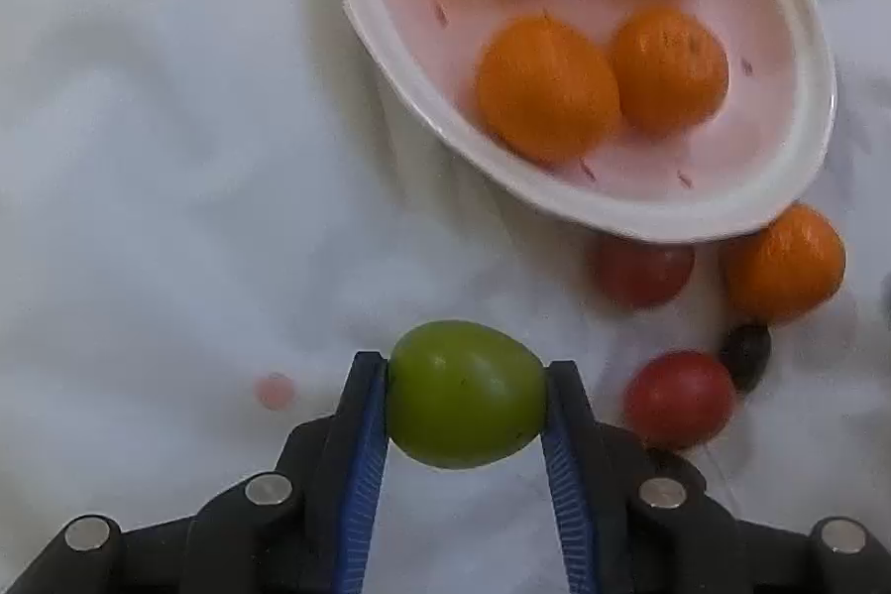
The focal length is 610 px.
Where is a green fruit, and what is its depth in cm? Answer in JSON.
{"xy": [467, 393], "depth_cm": 10.8}
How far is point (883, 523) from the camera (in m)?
0.170
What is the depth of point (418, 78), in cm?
16.8
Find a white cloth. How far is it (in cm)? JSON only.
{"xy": [137, 178], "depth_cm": 15.1}
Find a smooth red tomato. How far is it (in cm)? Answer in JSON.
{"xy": [682, 398], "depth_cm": 16.4}
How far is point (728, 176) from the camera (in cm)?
19.9
